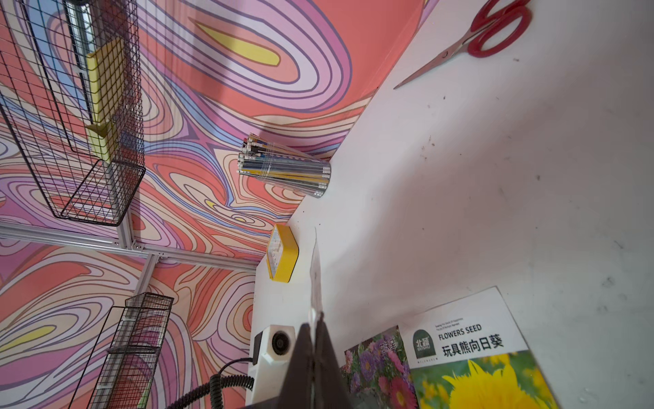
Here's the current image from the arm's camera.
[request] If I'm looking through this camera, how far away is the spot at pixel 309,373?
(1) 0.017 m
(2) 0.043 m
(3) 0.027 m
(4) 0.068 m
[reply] 4
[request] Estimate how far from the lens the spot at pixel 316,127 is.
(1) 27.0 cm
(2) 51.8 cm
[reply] 2
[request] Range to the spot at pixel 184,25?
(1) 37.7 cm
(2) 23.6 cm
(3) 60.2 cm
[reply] 1
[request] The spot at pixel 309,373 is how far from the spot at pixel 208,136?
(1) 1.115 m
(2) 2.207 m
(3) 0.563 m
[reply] 3
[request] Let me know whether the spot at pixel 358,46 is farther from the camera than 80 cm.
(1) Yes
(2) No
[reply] 2
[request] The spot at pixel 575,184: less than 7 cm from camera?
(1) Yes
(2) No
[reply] 2
